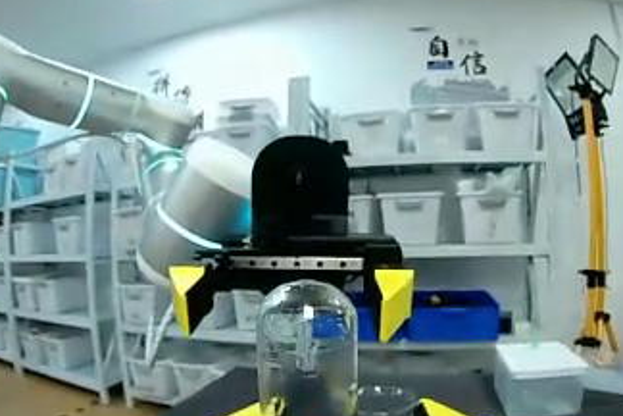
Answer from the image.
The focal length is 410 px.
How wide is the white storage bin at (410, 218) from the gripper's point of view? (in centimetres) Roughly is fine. 25
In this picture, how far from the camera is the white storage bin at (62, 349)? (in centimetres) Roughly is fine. 227
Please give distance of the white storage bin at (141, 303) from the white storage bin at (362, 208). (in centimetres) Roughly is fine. 132
